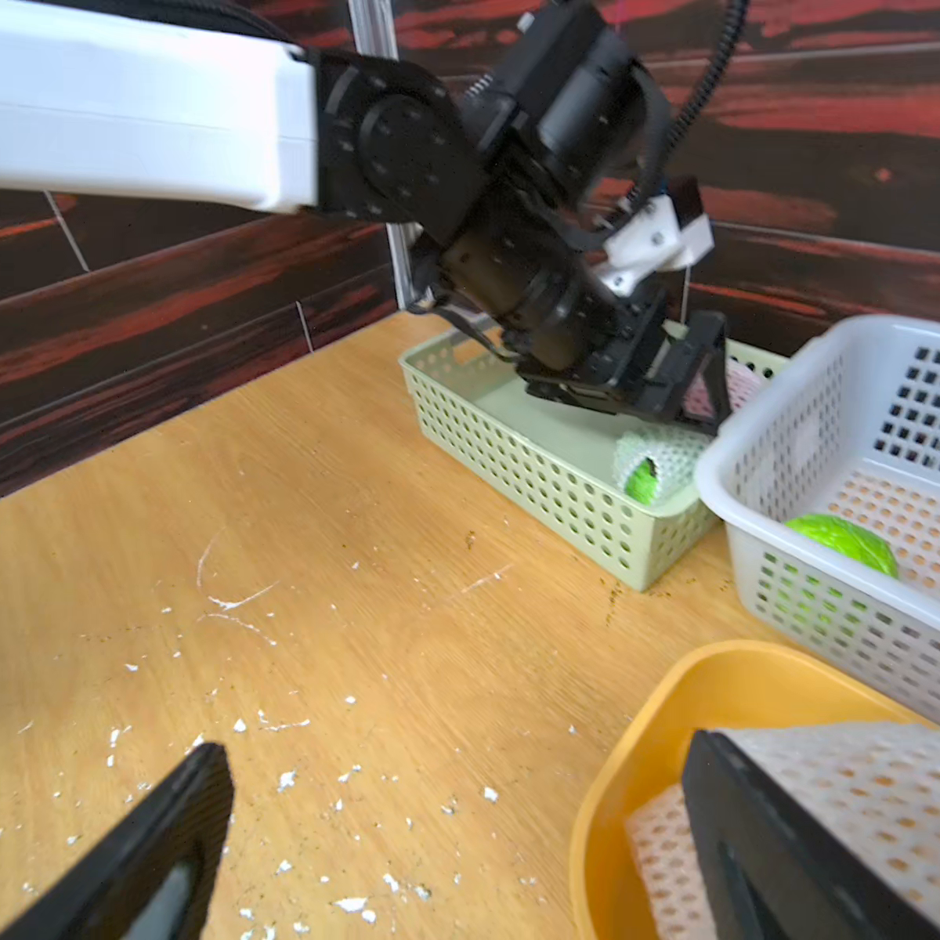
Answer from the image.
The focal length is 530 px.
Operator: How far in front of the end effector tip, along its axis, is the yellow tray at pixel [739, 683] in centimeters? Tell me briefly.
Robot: 13.1 cm.
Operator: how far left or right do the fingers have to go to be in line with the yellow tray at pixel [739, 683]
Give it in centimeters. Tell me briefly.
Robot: Maybe 14.6 cm right.
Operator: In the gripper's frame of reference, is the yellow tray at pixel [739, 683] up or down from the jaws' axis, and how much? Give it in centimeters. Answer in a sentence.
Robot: Go 12.3 cm down.
